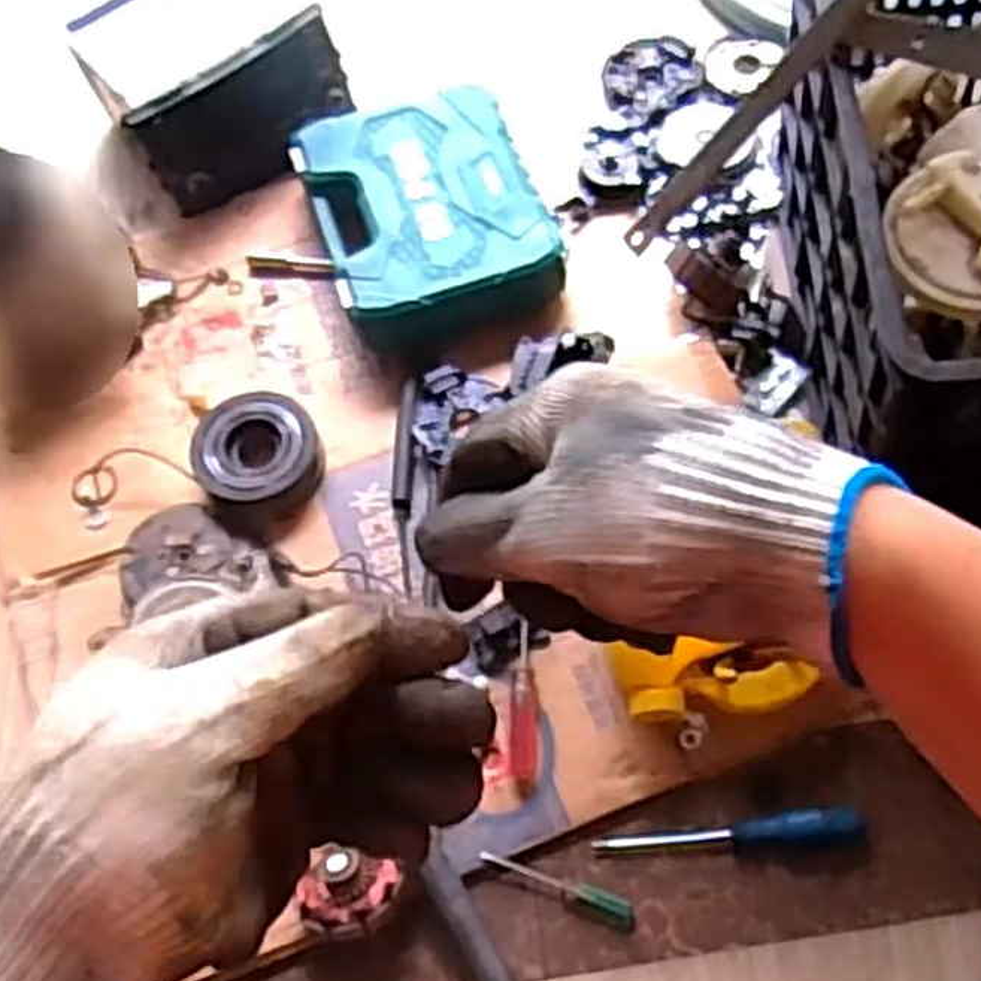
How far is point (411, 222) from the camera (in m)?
0.993
